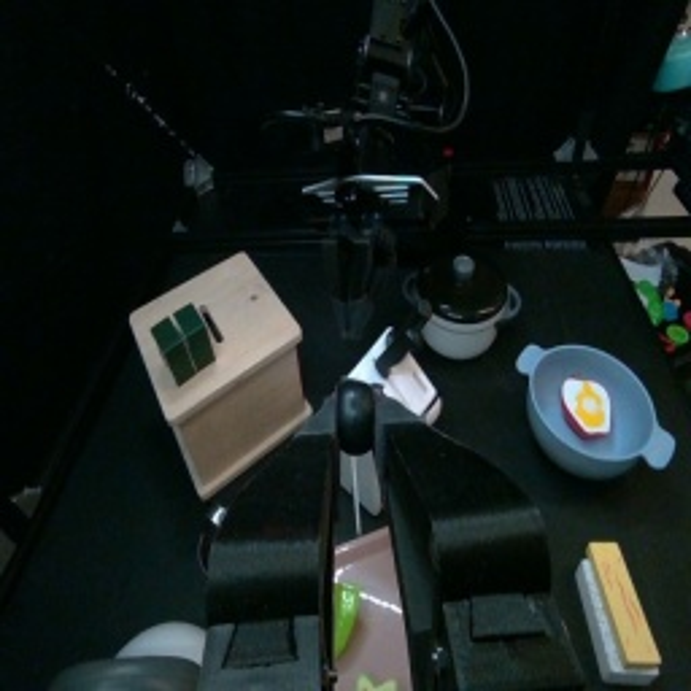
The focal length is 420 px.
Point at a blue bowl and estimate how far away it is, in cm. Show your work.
Location: (551, 403)
Edge pixels: (530, 420), (646, 397)
Size in pixels = √((646 - 530)² + (420 - 397)²) = 118 px
True size ≈ 12.1 cm
Depth = focal length × true size / size in pixels = 420 × 12.1 / 118 = 43.1 cm
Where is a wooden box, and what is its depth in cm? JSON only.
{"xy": [222, 365], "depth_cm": 41.6}
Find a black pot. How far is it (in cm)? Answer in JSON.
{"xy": [465, 314], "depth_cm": 50.0}
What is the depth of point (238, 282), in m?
0.489
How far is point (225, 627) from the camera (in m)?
0.071
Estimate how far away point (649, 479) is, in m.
0.432
